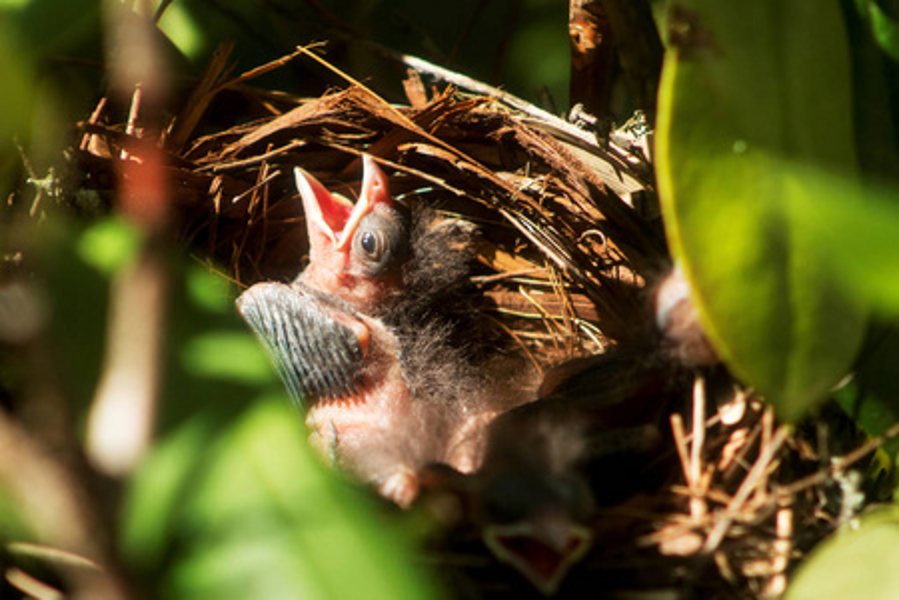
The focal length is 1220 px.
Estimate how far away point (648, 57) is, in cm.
19.1
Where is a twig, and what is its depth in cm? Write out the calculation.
Location: (746, 489)
Endpoints: (704, 553), (786, 427)
Apparent size = √((786 - 704)² + (553 - 427)²) = 150 px
True size ≈ 2.4 cm
Distance = focal length × true size / apparent size = 1220 × 2.4 / 150 = 19.5 cm
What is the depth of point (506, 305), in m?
0.278
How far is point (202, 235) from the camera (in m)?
0.269
